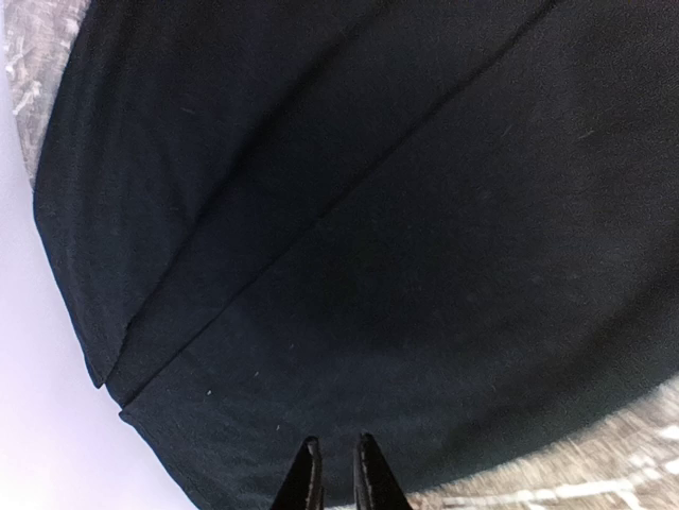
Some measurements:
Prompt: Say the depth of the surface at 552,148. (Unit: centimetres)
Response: 8.3 cm

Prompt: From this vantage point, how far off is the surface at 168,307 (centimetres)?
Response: 17.4 cm

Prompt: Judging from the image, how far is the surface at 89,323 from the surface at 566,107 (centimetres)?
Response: 30.5 cm

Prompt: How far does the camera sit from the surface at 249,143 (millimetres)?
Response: 122 mm

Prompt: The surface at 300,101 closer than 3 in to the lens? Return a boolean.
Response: False

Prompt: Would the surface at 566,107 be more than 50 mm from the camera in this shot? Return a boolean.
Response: True

